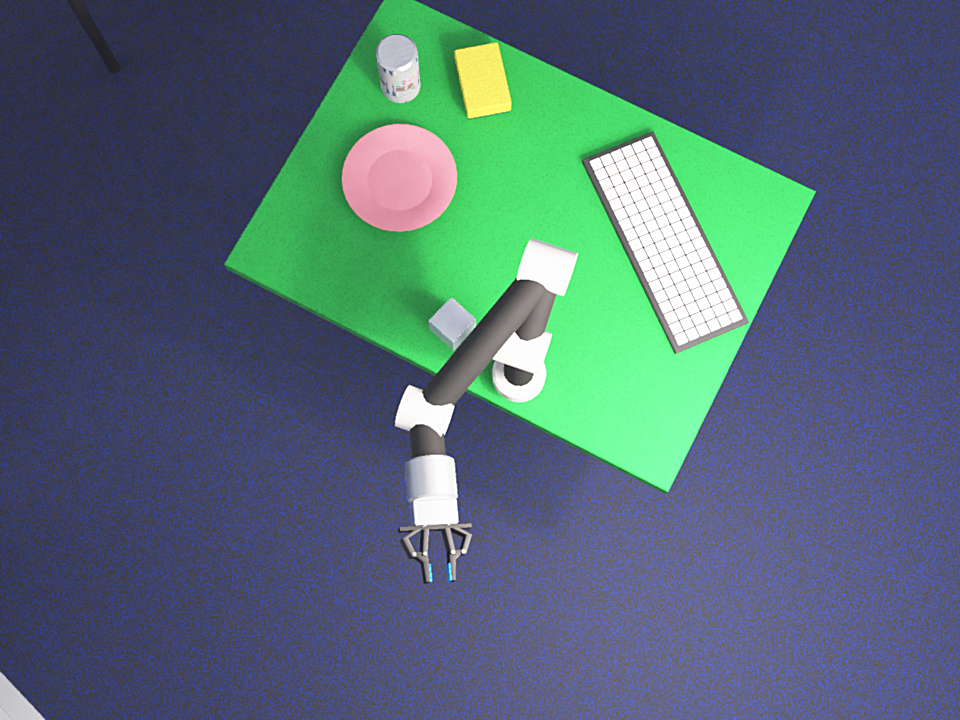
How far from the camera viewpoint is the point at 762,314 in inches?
110.62

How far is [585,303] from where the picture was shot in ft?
6.766

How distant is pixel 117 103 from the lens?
2932mm

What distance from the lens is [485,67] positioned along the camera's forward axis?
2.127m

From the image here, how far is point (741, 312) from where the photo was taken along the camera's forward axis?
2.044 metres

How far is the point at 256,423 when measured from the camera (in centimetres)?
274.9

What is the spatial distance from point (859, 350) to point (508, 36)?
1.070 meters

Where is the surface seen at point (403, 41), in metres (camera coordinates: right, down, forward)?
(-0.122, -0.507, 2.042)

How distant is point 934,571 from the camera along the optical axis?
8.769 ft

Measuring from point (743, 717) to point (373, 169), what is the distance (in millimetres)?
1350

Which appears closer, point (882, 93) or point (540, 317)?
point (540, 317)

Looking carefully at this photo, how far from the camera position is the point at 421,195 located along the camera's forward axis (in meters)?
2.103

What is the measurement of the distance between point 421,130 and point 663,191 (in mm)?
411

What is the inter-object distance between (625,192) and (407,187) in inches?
14.06

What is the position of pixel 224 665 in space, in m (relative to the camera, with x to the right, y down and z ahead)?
(-0.523, 0.626, 2.624)

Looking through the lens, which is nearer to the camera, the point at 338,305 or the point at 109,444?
the point at 338,305

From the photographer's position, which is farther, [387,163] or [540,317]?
[387,163]
